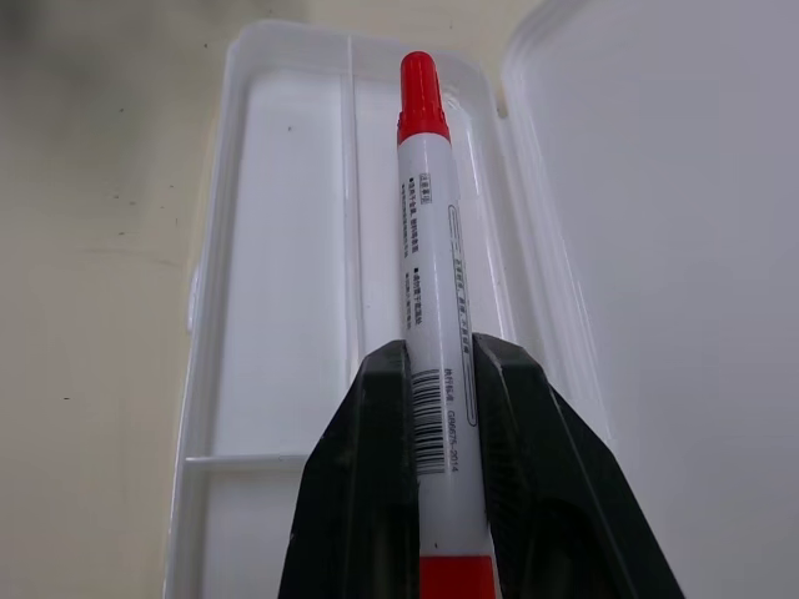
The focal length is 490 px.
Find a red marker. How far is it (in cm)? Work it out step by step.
Pixel: (432, 286)
Edges: (405, 328), (470, 324)
Apparent size = √((470 − 405)² + (328 − 324)²) = 65 px
Physical size ≈ 1.2 cm
Distance = focal length × physical size ÷ apparent size = 490 × 1.2 ÷ 65 = 9.0 cm
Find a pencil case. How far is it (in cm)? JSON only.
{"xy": [286, 325], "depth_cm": 13.4}
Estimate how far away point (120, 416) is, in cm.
11.5
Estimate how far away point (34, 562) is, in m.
0.10
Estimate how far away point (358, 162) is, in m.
0.16
